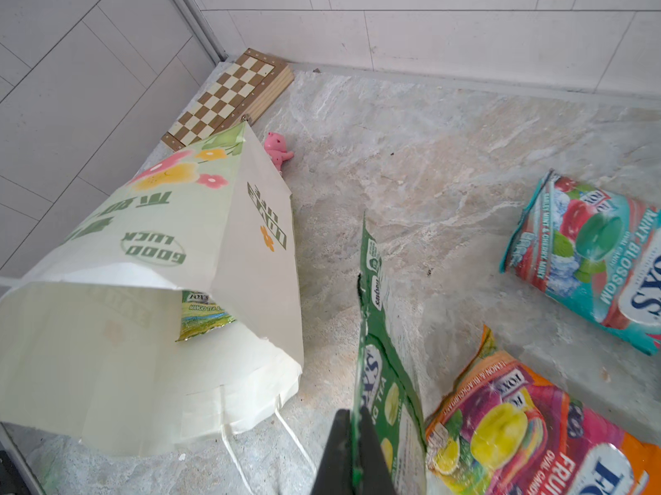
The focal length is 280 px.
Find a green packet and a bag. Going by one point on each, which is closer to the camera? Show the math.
Green packet: at (205, 315), depth ≈ 35.2 cm
Bag: at (619, 259), depth ≈ 25.6 cm
Comparison: 25.6 < 35.2
Answer: bag
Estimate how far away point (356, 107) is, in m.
0.46
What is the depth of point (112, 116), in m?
0.55
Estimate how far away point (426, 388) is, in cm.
28.5
